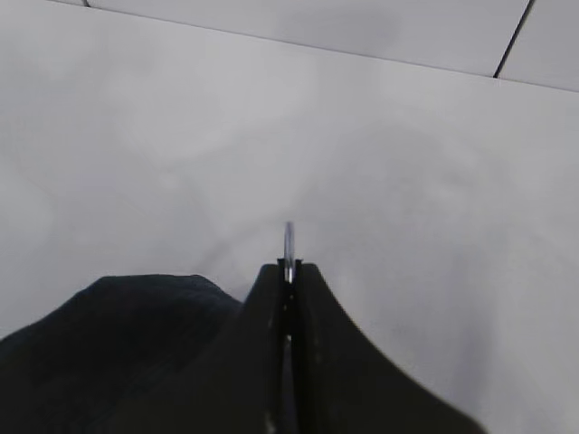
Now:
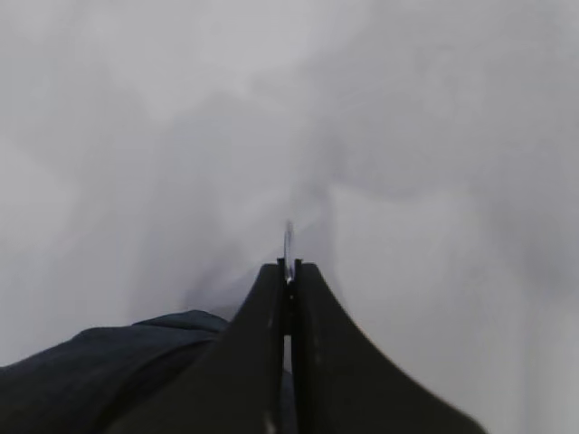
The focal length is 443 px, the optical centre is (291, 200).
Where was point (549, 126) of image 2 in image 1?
[446, 250]
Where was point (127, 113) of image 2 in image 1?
[146, 152]
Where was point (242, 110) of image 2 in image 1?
[246, 180]
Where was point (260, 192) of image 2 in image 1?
[246, 242]
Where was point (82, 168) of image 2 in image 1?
[91, 184]
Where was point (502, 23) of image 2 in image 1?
[430, 180]
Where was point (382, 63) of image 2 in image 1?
[352, 180]
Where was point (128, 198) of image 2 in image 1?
[131, 219]
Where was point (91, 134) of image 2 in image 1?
[108, 159]
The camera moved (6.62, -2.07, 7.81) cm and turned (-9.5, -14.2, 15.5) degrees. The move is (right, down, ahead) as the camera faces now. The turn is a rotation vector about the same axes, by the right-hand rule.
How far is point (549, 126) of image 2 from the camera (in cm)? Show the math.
Same point in image 1: (446, 250)
Lens distortion: small
Without the rotation = (446, 250) rotated by (9.5, 14.2, -15.5) degrees = (582, 113)
Shift in x = 582 - 549 = 33 px
Pixels from centre = 582 - 291 = 291 px
Depth = (focal length · move right - pixels from centre · move ahead) / shift = (443 · 6.62 - 291 · 7.81) / 33 = (2932.66 - 2272.71) / 33 = 659.95 / 33 = 20.0 cm
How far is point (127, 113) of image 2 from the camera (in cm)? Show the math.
Same point in image 1: (146, 152)
Lens distortion: small
Without the rotation = (146, 152) rotated by (9.5, 14.2, -15.5) degrees = (241, 106)
Shift in x = 241 - 127 = 114 px
Pixels from centre = 241 - 291 = -50 px
Depth = (focal length · move right - pixels from centre · move ahead) / shift = (443 · 6.62 - (-50) · 7.81) / 114 = (2932.66 - (-390.5)) / 114 = 3323.16 / 114 = 29.2 cm
